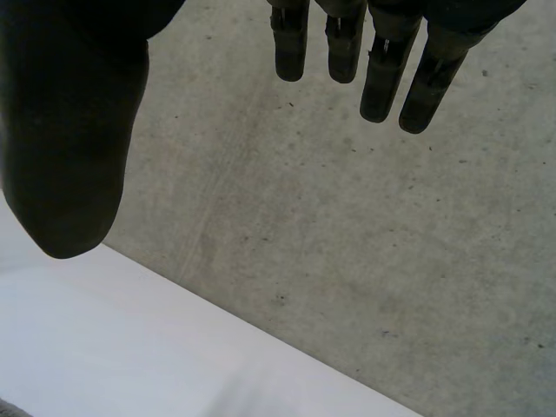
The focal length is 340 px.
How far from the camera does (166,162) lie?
0.711 metres

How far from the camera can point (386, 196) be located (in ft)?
2.033

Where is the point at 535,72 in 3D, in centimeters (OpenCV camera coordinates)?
(42.9, -21.9, 55.9)

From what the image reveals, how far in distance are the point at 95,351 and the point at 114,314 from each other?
0.305ft

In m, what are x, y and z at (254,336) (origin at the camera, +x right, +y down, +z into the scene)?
(-0.039, 0.246, 0.641)

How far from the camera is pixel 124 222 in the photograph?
29.02 inches

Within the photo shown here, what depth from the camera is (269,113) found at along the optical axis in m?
0.660

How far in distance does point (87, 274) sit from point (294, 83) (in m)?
0.513

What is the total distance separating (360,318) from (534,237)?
1.070ft

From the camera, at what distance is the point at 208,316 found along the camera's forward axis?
0.642m

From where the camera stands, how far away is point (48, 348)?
414 mm

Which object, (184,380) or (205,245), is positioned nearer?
(184,380)

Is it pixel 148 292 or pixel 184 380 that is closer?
pixel 184 380

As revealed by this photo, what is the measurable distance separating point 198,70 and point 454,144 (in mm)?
504

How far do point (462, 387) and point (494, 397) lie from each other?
52mm

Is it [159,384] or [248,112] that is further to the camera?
[248,112]

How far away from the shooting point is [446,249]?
60.1 cm

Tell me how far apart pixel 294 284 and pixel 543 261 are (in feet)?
1.405

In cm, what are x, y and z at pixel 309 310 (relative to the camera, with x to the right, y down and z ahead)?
(6.7, 20.2, 65.7)

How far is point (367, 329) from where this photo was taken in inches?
25.00

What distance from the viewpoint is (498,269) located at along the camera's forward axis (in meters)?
0.584
